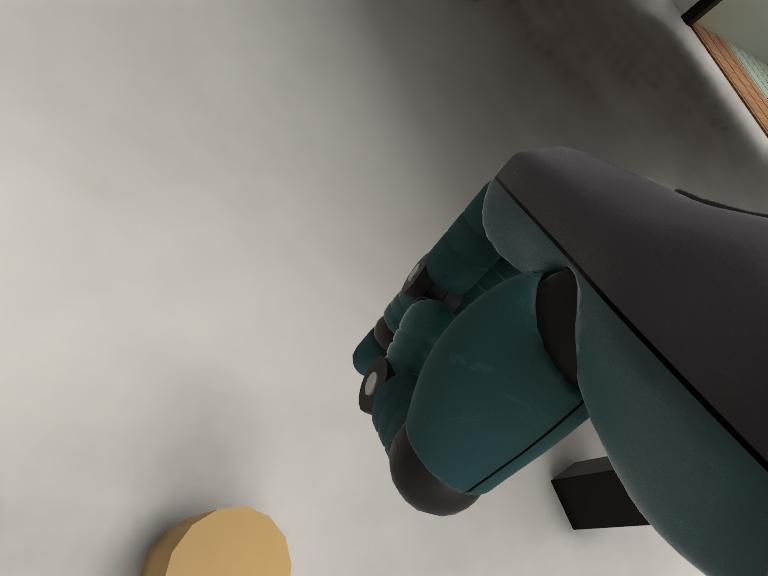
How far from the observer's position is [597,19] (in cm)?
190.3

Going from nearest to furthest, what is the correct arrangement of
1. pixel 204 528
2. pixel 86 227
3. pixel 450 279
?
pixel 450 279, pixel 204 528, pixel 86 227

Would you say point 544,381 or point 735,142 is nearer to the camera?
point 544,381

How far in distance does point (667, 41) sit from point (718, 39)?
4.644ft

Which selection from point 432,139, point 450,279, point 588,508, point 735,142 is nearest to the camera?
point 450,279

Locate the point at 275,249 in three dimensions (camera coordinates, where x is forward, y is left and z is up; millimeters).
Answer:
(596, 135, 48)

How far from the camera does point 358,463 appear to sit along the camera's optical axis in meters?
0.534

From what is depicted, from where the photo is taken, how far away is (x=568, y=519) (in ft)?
2.191

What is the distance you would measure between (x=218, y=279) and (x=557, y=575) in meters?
0.564

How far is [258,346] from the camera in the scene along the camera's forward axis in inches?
20.83

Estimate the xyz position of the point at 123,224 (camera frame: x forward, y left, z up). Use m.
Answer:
(0.505, 0.275, 0.067)

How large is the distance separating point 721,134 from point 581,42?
1060mm

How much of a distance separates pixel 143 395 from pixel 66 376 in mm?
64

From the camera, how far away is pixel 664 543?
2.490 feet

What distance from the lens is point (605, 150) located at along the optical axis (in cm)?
134.5

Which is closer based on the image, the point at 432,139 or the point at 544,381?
the point at 544,381

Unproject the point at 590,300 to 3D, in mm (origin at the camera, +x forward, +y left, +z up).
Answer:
(72, -31, -2)

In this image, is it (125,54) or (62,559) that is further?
(125,54)

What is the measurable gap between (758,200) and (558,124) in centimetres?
142.4

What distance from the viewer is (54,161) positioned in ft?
1.622

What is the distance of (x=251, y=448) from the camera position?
478 mm

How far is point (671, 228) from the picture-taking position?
2.69 inches

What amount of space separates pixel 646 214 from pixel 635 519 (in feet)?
2.158
